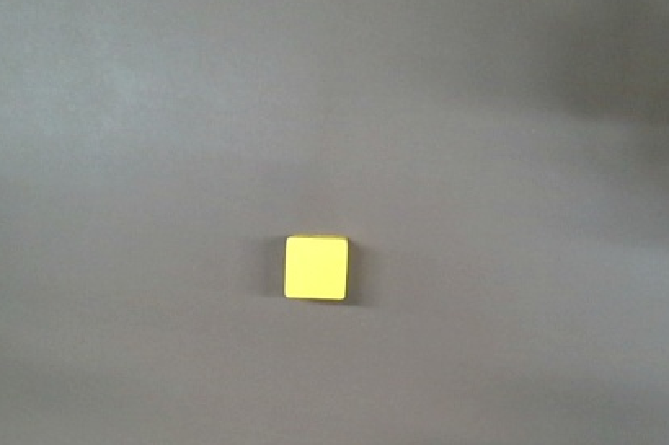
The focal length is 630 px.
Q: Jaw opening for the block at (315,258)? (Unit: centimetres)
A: 4.8
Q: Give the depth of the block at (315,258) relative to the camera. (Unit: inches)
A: 20.0
